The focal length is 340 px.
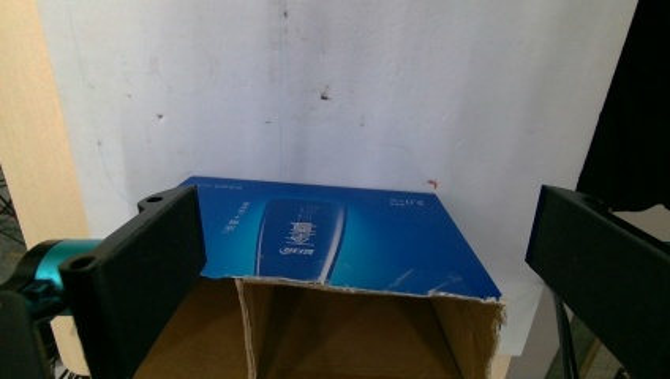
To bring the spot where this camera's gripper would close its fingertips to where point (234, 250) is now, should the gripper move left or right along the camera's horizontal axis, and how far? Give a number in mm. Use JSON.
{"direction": "left", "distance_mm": 73}

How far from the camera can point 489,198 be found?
1.155ft

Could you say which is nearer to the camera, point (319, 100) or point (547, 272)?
point (547, 272)

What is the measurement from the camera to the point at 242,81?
0.309 m

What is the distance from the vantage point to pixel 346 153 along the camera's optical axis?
1.094 feet

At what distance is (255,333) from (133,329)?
19.8cm

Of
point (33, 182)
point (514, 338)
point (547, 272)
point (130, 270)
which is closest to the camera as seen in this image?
point (130, 270)

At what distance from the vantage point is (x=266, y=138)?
328 millimetres

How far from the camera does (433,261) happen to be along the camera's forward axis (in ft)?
0.740

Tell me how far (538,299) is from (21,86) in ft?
1.916

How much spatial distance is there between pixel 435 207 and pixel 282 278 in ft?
0.570

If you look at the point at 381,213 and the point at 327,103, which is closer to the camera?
the point at 381,213

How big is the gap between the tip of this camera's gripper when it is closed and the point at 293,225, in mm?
150

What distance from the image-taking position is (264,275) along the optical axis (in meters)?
0.195

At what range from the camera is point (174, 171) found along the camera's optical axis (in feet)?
1.114

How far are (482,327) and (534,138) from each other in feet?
0.656

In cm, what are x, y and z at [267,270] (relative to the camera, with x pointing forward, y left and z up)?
(20.0, 3.9, -4.7)

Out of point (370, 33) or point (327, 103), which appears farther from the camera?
point (327, 103)

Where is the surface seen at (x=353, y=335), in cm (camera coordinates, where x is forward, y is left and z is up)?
(28.7, -1.5, -12.3)

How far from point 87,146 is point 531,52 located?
1.388ft

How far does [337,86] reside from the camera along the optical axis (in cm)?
31.0

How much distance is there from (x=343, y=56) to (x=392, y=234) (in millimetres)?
162

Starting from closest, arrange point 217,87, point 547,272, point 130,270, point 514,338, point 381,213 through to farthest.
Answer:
point 130,270
point 547,272
point 381,213
point 217,87
point 514,338

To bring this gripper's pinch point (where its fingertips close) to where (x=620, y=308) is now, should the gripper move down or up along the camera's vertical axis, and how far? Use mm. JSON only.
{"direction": "down", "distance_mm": 17}

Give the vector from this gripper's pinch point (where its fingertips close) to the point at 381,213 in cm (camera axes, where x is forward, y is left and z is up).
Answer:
(17.6, -2.9, -1.3)

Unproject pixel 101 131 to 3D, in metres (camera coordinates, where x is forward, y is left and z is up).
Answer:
(0.326, 0.223, 0.055)

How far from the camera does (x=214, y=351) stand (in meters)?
0.261
